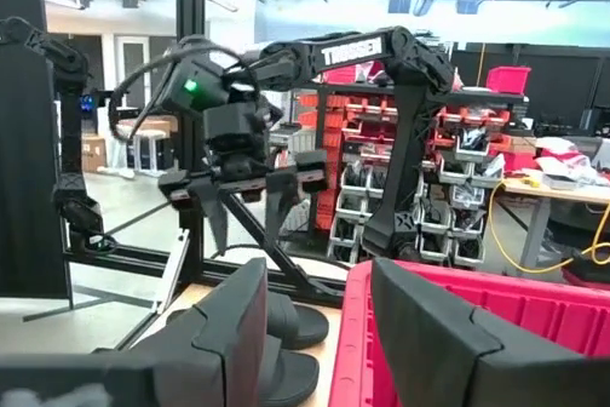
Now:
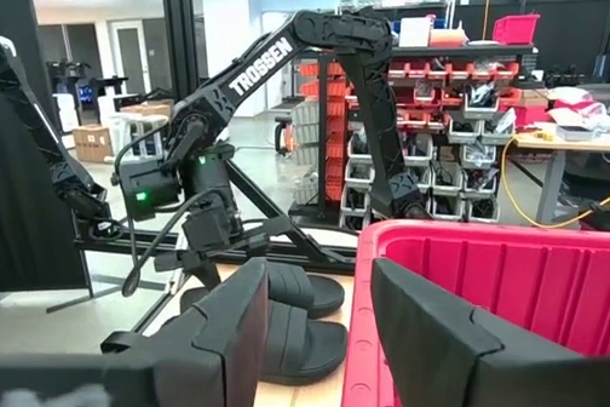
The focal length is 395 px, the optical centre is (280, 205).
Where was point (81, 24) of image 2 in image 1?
[88, 36]
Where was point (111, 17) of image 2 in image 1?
[119, 31]
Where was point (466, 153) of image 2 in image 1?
[456, 193]
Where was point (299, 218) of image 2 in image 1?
[288, 244]
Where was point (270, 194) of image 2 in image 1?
[260, 218]
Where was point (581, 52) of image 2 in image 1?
[569, 105]
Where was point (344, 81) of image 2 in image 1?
[342, 114]
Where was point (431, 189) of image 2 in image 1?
[419, 225]
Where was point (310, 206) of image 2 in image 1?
[299, 233]
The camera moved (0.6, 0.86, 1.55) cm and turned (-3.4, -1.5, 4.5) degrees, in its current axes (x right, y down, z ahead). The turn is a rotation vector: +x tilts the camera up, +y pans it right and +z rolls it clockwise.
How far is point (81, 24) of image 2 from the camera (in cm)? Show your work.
In image 1: (88, 36)
Lens distortion: small
With the camera's turn undone = (88, 36) rotated by (3.4, 1.5, -4.5) degrees = (82, 26)
Parallax in y = 26 - 24 = 2 px, too small to triangulate
Depth by eye ≈ 476.1 cm
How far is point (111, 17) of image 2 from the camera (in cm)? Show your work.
In image 1: (119, 31)
Lens distortion: small
With the camera's turn undone = (119, 31) rotated by (3.4, 1.5, -4.5) degrees = (112, 18)
Parallax in x = 112 - 111 = 1 px, too small to triangulate
Depth by eye ≈ 477.4 cm
